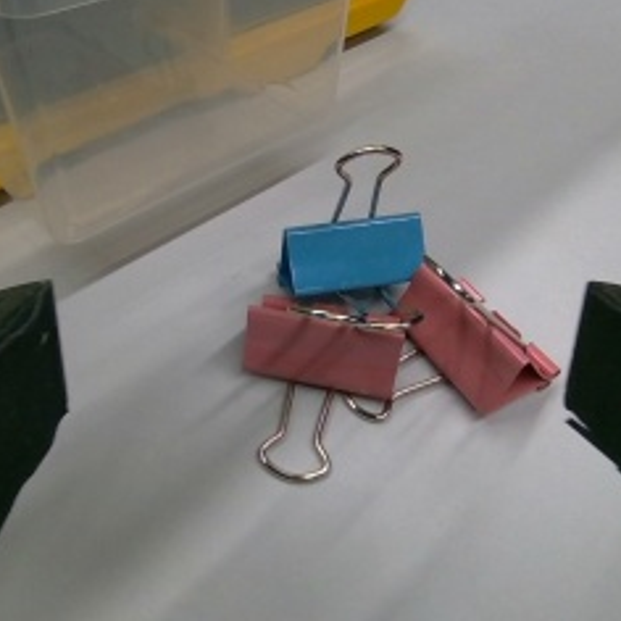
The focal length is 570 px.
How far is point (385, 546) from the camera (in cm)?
13.1
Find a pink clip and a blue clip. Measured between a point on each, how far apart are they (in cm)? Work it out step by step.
Pink clip: at (496, 364), depth: about 14.8 cm
Blue clip: at (356, 253), depth: about 16.7 cm
Offset across the image: about 4.5 cm
Depth offset = 16.7 - 14.8 = 1.9 cm
Distance = sqrt(offset across the image^2 + depth offset^2) = sqrt(4.5^2 + 1.9^2) = 4.9 cm
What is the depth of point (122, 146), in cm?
15.6
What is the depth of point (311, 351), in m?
0.154
